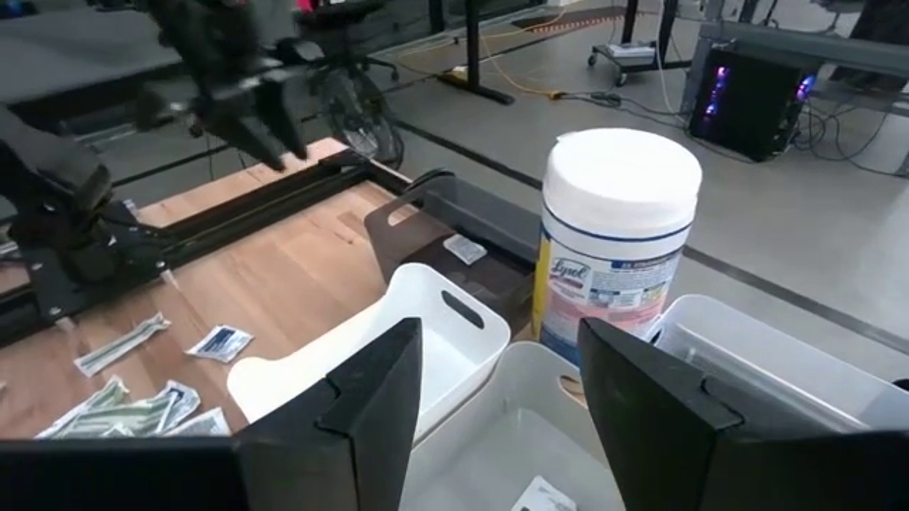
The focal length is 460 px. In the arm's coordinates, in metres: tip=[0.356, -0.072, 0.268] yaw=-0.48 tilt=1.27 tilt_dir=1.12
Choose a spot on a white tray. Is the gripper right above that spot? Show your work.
White tray: at (462, 347)
Where the gripper would land: below the picture
Error right in the picture ≈ -0.037 m
Error up in the picture ≈ 0.229 m
Picture right, in the arm's axes = (cos(yaw), sin(yaw)) = (cos(-0.48), sin(-0.48)) = (0.887, -0.462)
Picture up, in the arm's axes = (-sin(yaw), cos(yaw)) = (0.462, 0.887)
Move = error right · picture right + error up · picture up = -0.037 · (0.887, -0.462) + 0.229 · (0.462, 0.887) = (0.073, 0.220) m
New position = tip + move = (0.356, -0.072) + (0.073, 0.220) = (0.429, 0.148) m
Distance to move = √(0.073² + 0.220²) = 0.232 m
Lined up (within 0.02 m)? 0.232 ≥ 0.02, so no
